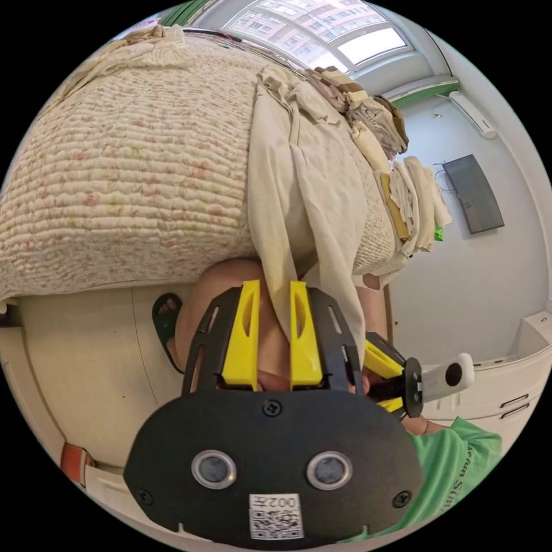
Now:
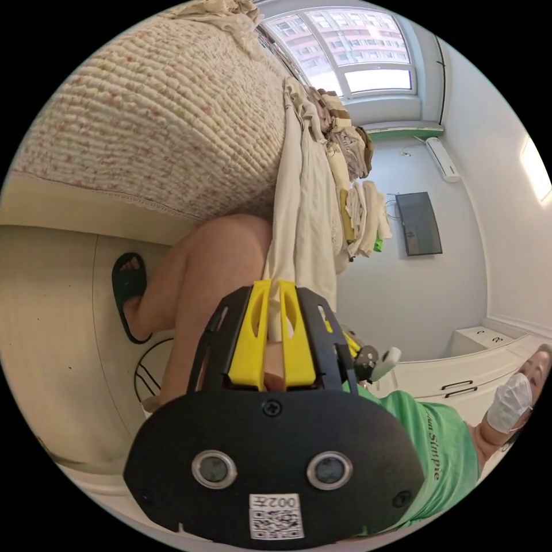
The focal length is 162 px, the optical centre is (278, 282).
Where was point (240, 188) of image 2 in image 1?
[207, 246]
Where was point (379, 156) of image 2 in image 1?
[411, 124]
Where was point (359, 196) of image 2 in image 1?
[404, 179]
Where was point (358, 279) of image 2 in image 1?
[421, 268]
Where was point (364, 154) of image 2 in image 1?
[395, 124]
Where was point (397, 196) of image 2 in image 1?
[444, 165]
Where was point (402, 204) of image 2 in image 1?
[451, 172]
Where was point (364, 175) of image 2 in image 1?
[403, 150]
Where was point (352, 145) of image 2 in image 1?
[378, 118]
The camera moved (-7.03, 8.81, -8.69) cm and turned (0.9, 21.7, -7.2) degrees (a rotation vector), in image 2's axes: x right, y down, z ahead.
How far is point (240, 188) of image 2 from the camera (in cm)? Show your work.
Same point in image 1: (207, 246)
Lens distortion: too large to triangulate
Depth ≈ 21.2 cm
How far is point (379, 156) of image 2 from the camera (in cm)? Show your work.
Same point in image 1: (411, 124)
Lens distortion: too large to triangulate
Depth ≈ 198.0 cm
